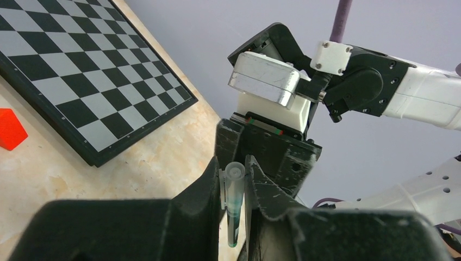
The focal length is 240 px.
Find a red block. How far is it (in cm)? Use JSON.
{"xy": [13, 134], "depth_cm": 23.1}
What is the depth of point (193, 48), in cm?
66.8
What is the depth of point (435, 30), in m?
0.517
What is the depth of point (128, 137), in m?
0.325
